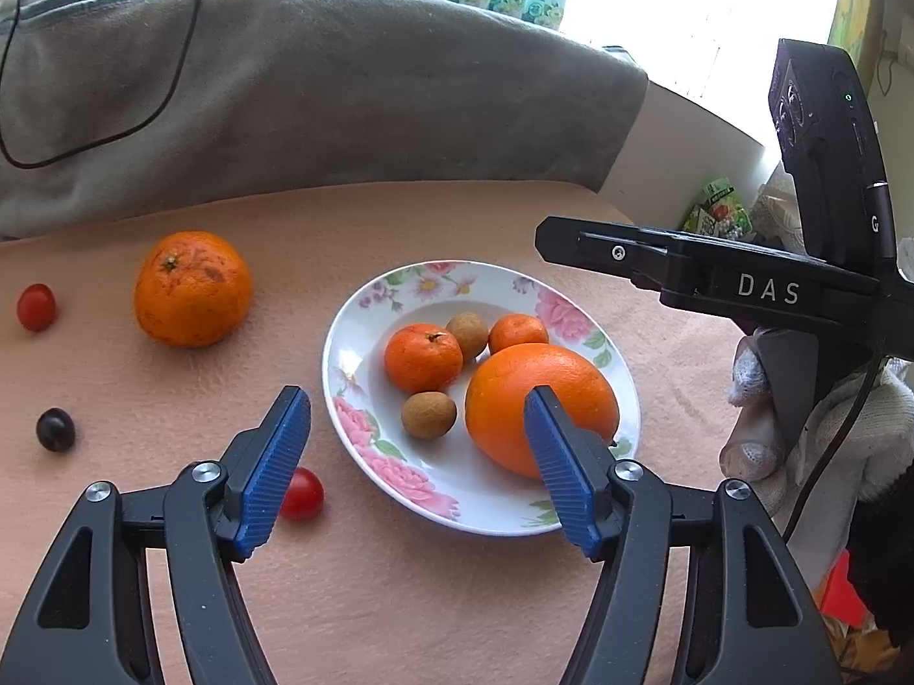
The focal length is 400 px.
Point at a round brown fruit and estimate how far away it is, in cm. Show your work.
Pixel: (426, 414)
Opposite edges: (401, 415), (456, 415)
Apparent size = 456 - 401 = 55 px
Real size ≈ 2.7 cm
Depth = focal length * real size / apparent size = 400 * 2.7 / 55 = 19.6 cm
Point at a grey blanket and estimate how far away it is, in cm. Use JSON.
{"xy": [308, 84], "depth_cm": 25.7}
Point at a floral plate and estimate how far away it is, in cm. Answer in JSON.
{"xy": [444, 479], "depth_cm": 16.8}
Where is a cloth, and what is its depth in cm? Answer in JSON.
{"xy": [369, 602], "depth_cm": 12.9}
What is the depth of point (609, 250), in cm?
12.7
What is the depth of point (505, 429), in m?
0.164
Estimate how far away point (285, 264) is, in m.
0.276
